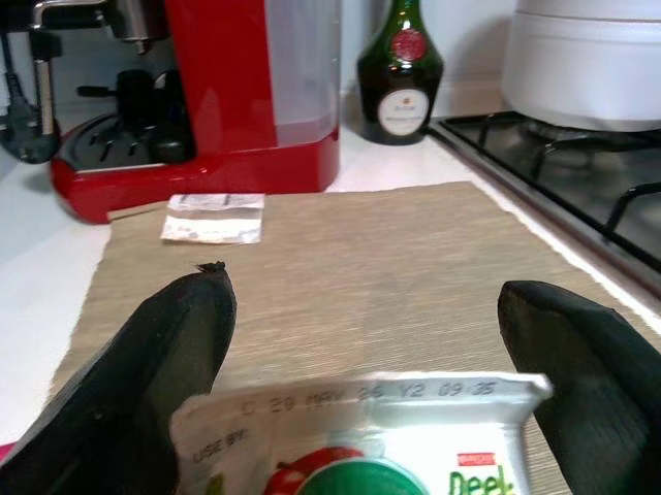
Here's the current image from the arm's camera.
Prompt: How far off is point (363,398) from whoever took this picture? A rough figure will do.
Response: ~6 centimetres

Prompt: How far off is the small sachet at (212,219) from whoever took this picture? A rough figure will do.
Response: ~33 centimetres

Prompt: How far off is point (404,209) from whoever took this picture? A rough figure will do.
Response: ~36 centimetres

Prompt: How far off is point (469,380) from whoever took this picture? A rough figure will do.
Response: ~7 centimetres

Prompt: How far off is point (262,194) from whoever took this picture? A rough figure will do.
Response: ~36 centimetres

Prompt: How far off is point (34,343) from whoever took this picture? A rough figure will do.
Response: ~24 centimetres

